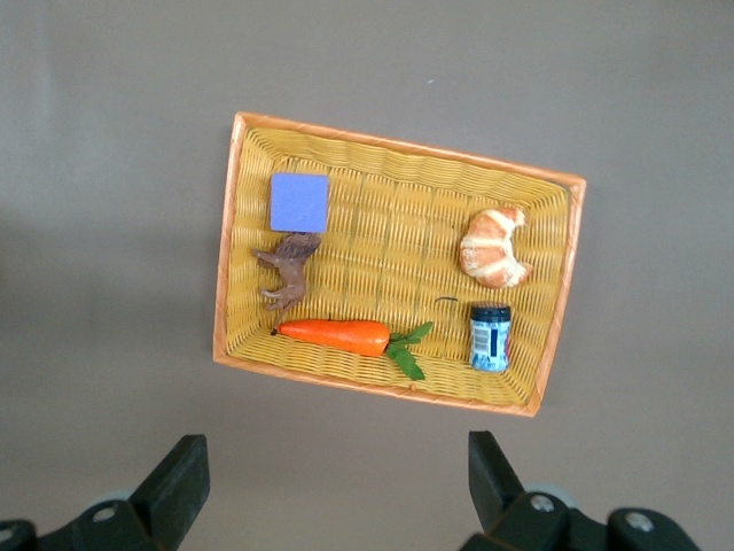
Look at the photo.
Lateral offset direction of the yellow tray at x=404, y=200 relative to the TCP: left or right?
Right.
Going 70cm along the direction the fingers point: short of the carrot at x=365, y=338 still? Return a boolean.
False
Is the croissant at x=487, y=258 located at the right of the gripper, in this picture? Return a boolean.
True
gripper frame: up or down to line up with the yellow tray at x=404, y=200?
Up.
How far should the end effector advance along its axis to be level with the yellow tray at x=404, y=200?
Roughly 399mm.
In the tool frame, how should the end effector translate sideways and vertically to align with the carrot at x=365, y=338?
Right: 9mm / down: 57mm.
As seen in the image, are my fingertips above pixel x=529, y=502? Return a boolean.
True.
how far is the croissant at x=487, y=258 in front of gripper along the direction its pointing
Roughly 356mm.
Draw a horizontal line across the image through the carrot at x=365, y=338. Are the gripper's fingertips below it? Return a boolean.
True.
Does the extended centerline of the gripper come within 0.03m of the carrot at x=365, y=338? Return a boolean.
False
